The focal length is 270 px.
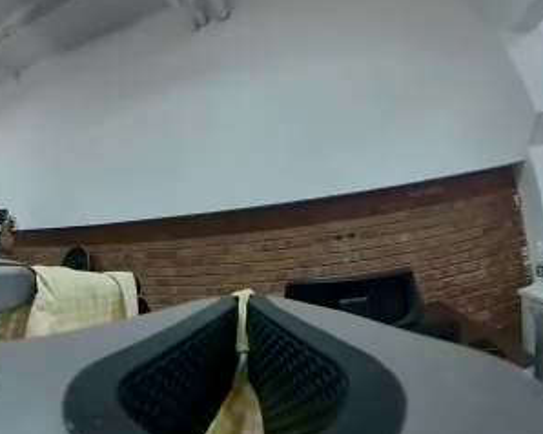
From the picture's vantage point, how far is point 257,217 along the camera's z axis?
163.5cm

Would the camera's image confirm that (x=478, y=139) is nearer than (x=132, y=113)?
Yes

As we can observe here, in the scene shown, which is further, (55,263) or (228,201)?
(55,263)

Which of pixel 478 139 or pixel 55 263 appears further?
pixel 55 263

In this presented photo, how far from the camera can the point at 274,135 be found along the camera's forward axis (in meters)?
1.501

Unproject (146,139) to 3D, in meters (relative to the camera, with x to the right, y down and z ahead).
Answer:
(-0.815, -0.487, 1.630)

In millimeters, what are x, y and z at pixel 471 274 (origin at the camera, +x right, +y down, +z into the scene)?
(1135, 364, 1429)

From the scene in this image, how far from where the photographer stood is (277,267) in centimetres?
160.8

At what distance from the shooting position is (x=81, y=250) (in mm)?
1750

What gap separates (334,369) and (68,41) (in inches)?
114.62

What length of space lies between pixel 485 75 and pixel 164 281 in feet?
7.806

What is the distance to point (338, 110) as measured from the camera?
1.447 m

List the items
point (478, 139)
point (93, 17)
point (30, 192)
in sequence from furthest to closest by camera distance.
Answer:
point (30, 192)
point (93, 17)
point (478, 139)

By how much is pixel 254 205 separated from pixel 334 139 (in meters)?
0.568

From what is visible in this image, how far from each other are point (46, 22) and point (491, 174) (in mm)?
3447

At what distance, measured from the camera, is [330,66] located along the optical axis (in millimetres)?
1461

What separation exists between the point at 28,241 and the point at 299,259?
2310 millimetres

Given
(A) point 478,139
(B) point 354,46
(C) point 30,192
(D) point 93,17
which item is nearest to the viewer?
(A) point 478,139

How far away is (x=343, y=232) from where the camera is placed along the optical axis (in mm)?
1555

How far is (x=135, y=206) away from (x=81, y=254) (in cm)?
63.6

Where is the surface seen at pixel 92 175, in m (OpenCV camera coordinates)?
(-1.258, -0.250, 1.690)

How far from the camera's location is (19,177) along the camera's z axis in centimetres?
183.4

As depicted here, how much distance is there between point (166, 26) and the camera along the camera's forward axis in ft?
5.445
